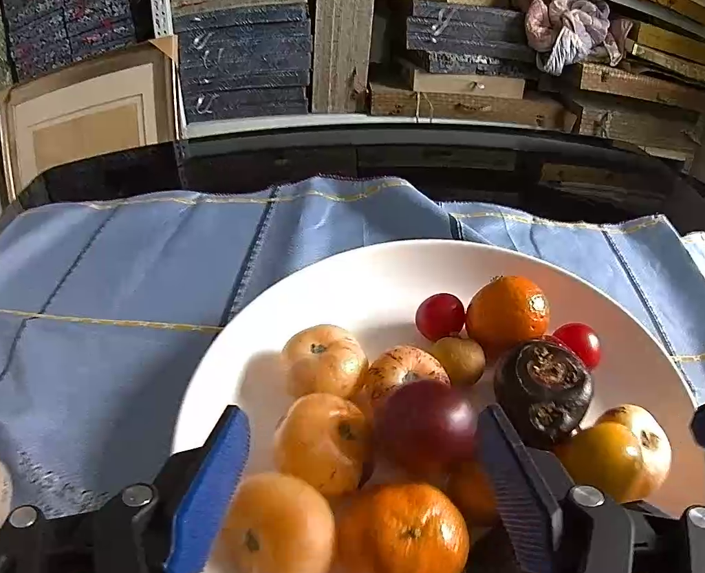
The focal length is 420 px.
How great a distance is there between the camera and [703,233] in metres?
0.356

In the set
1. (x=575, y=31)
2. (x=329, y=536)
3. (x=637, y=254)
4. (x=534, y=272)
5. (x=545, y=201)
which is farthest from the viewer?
(x=575, y=31)

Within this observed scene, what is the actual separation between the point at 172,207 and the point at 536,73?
3.870ft

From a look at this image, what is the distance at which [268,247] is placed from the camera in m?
0.319

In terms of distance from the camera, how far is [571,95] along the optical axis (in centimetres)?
107.8

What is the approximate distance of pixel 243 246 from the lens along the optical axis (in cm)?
32.2

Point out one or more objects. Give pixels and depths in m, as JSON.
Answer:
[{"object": "white plate", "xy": [294, 310], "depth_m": 0.226}, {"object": "dark red plum", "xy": [428, 420], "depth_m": 0.145}]

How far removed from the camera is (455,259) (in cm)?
25.6

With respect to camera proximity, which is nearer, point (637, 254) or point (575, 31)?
point (637, 254)

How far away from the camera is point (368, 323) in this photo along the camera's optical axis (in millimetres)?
241

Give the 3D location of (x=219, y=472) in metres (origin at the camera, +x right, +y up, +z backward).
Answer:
(-0.033, -0.045, -0.093)

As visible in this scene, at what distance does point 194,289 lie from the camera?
285 mm

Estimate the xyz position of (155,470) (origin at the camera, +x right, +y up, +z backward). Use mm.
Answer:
(-100, -91, -183)

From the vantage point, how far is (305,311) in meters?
0.229

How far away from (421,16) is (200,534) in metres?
1.248

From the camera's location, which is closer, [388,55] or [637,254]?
[637,254]

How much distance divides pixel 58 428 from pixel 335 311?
0.591ft

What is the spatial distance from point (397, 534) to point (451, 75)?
1.226 metres
